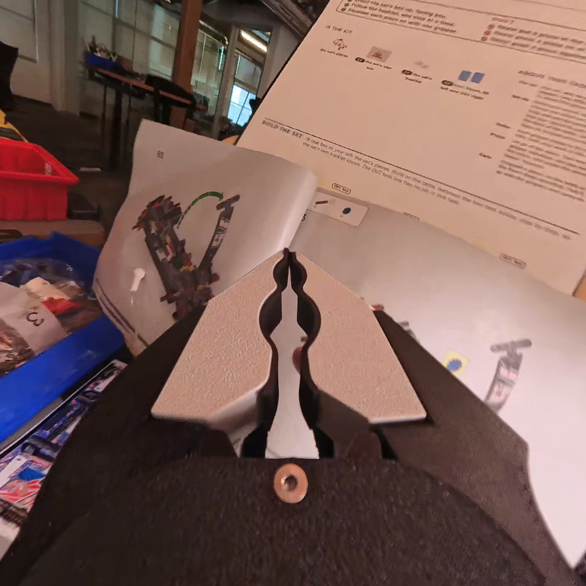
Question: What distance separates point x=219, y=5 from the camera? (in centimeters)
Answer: Approximately 449.3 cm

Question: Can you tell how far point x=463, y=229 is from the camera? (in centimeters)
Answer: Approximately 20.6 cm

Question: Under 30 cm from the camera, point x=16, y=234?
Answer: No

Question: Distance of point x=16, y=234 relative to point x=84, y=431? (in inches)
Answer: Approximately 25.9 in

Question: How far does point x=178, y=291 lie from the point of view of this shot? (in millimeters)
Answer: Approximately 247 mm

